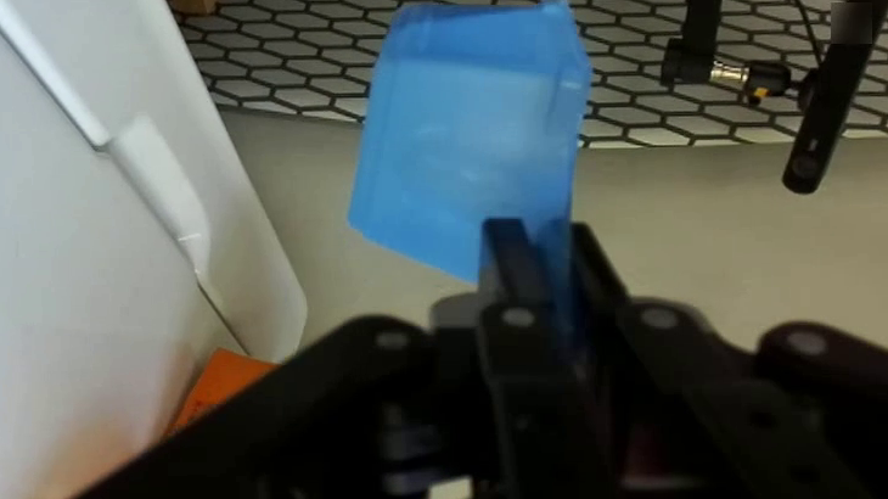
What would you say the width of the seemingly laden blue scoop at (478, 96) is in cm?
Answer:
4.4 cm
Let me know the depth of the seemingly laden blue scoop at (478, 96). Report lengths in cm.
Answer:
17.4 cm
